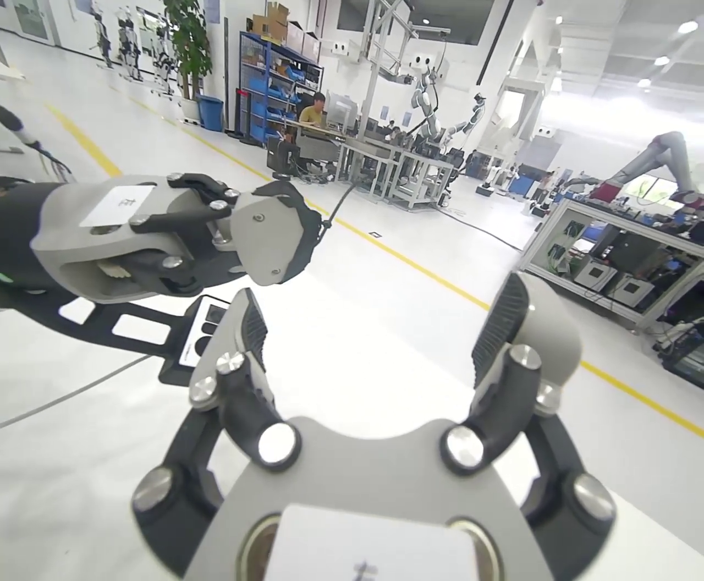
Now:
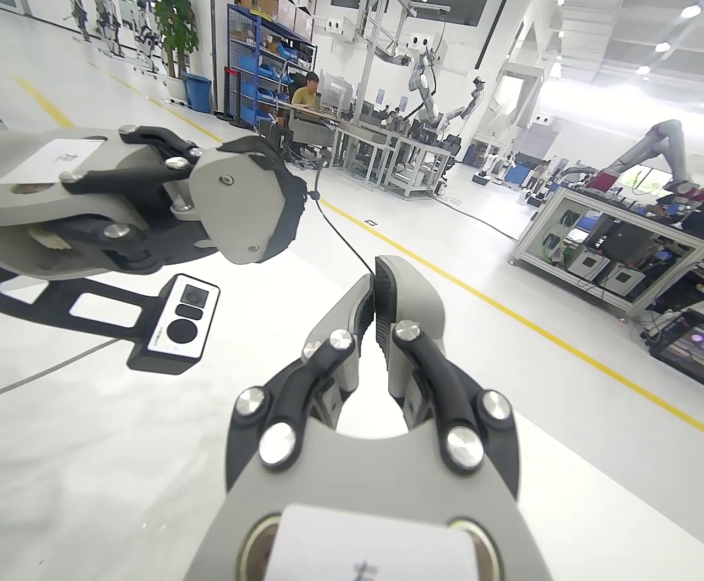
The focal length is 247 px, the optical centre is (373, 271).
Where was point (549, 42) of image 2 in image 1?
[549, 58]
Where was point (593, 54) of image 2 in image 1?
[593, 69]
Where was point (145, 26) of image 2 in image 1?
[163, 53]
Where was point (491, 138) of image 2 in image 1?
[494, 151]
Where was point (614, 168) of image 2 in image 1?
[617, 178]
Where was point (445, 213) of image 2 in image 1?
[449, 224]
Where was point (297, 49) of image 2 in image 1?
[304, 70]
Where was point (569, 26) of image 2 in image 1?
[568, 42]
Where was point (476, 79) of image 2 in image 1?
[477, 95]
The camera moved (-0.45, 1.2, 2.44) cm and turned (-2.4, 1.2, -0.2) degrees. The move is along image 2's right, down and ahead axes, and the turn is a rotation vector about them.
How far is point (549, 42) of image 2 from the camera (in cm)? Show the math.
Match in image 1: (549, 58)
Lens distortion: small
Corrected for the turn = (549, 58) rotated by (2.4, -1.2, 0.2) degrees = (549, 43)
Disparity in y = 43 − 42 = 1 px, too small to triangulate
Depth ≈ 493.0 cm
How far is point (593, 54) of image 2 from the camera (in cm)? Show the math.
Match in image 1: (593, 69)
Lens distortion: small
Corrected for the turn = (593, 69) rotated by (2.4, -1.2, 0.2) degrees = (592, 56)
Disparity in y = 56 − 54 = 2 px, too small to triangulate
Depth ≈ 462.4 cm
